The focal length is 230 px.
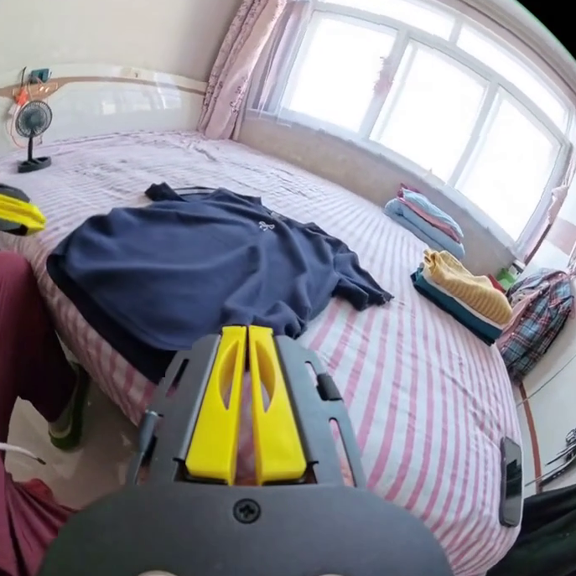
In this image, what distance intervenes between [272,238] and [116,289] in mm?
373

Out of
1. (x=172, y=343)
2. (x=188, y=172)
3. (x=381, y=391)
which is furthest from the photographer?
(x=188, y=172)

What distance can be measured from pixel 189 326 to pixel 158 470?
240 mm

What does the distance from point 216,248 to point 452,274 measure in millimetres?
704

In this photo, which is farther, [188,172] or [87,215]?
[188,172]

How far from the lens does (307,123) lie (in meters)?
1.834

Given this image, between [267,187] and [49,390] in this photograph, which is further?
[267,187]

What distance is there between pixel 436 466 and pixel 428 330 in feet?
1.133

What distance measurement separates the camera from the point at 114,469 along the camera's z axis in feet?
1.446

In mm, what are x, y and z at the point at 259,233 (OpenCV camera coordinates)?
(-66, -132, 564)

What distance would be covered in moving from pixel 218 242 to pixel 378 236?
0.793 m

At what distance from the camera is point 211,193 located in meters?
0.683

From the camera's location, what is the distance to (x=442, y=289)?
0.664 meters

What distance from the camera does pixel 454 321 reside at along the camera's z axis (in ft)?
2.135

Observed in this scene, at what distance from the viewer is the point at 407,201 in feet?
4.815

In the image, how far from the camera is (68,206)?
424 millimetres

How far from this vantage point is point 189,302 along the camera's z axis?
0.982 ft

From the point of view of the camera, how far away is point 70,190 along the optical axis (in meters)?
0.497

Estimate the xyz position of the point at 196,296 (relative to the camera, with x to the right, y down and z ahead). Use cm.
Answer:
(-12.8, 0.9, 31.5)

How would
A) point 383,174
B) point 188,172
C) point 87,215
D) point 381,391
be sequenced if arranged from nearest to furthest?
point 381,391, point 87,215, point 188,172, point 383,174

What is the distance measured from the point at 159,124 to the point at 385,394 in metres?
2.242

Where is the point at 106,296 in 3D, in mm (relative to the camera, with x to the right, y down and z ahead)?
(-248, 2, 262)
